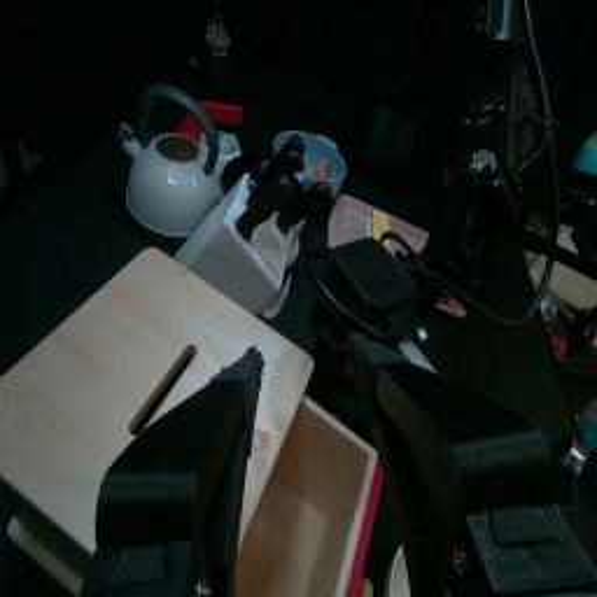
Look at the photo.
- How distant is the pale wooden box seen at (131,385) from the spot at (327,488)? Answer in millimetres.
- Around 141 mm.
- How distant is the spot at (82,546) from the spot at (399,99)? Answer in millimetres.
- Around 603 mm.
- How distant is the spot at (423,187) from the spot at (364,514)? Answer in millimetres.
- Around 523 mm.
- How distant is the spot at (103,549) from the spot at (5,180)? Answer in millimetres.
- Around 438 mm.
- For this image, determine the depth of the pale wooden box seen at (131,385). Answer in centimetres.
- About 20.0 cm.
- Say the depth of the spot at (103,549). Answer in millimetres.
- It's 70 mm away.
